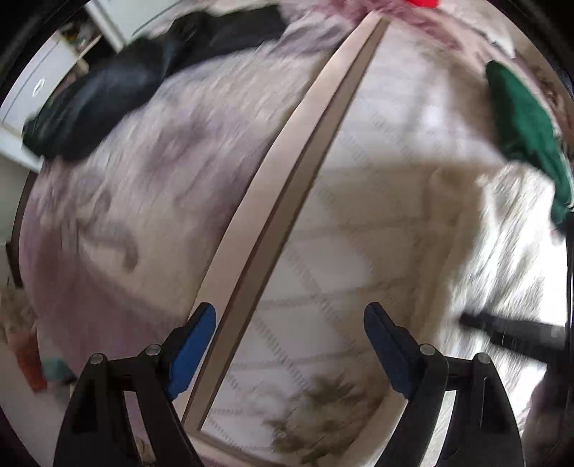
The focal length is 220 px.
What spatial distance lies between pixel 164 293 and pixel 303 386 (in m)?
0.153

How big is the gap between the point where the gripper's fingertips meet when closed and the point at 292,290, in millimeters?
46

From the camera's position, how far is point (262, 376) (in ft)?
0.543

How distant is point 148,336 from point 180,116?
25.2cm

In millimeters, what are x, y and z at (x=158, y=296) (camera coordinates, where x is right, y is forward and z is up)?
(-127, 182, -50)

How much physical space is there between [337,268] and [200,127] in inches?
8.24

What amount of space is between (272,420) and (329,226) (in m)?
0.189

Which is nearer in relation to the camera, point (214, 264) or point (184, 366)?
point (184, 366)

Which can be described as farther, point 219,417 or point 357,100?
point 357,100

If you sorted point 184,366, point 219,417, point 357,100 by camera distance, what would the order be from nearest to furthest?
point 184,366
point 219,417
point 357,100

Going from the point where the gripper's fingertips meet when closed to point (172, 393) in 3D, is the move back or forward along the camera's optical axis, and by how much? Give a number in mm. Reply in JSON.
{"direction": "back", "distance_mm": 77}

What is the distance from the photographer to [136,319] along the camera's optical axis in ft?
0.585

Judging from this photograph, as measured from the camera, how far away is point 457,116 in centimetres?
20.3

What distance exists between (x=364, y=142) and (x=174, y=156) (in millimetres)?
202

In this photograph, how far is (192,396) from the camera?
0.164m

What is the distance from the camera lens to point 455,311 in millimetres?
159

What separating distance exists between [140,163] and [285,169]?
0.176 meters

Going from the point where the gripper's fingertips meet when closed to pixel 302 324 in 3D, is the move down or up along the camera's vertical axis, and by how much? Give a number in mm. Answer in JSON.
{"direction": "down", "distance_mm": 31}

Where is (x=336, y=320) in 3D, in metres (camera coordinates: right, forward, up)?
(0.039, 0.173, -0.063)

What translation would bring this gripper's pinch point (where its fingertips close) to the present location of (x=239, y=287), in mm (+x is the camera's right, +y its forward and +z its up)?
(-42, 50, -2)

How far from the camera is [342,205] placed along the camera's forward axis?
187mm

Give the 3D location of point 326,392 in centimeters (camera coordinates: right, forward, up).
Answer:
(3.2, 16.3, -13.1)

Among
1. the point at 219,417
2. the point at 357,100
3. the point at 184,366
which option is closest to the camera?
the point at 184,366

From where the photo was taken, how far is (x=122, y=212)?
0.197 metres

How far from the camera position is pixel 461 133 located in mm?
198

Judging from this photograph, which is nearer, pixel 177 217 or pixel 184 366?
pixel 184 366

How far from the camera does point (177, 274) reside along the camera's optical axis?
0.608 ft
